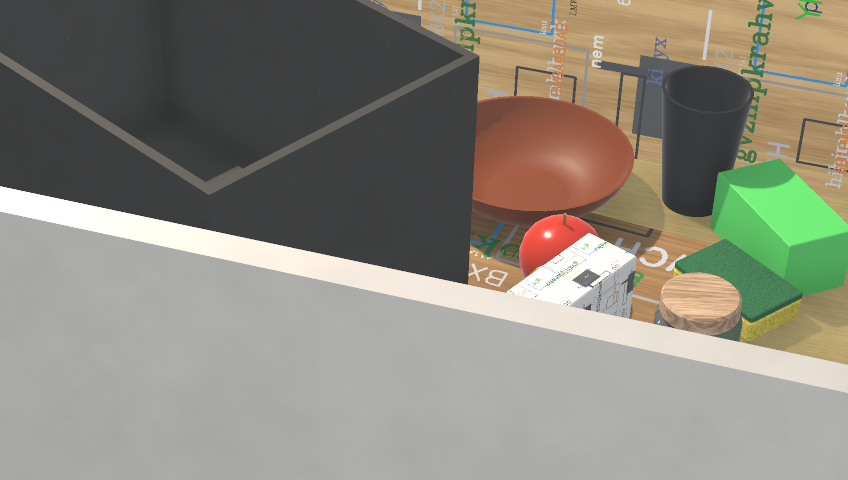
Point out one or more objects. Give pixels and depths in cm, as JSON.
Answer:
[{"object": "sponge", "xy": [754, 285], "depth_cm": 144.3}, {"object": "bowl", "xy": [545, 159], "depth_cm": 161.5}]

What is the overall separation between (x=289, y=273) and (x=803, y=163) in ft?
3.912

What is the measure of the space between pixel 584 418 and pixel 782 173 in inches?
27.18

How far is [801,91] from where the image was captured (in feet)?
6.307

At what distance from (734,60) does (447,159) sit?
0.653 meters

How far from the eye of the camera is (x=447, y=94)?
4.366 ft

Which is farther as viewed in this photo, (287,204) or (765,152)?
(765,152)

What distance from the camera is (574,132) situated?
1615mm

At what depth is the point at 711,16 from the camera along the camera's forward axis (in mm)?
1905

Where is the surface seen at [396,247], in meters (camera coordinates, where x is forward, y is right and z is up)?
(1.369, -0.021, -0.006)

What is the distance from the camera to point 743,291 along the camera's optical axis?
143.6 cm

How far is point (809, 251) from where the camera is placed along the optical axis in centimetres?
144.7

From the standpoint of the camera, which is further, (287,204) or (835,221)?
(835,221)

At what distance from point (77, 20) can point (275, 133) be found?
19.2 cm

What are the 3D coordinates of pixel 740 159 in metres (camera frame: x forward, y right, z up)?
(1.992, 0.347, 0.088)

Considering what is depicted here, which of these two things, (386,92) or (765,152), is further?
(765,152)

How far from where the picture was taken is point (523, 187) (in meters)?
1.584

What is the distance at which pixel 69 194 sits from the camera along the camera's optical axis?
52.10 inches
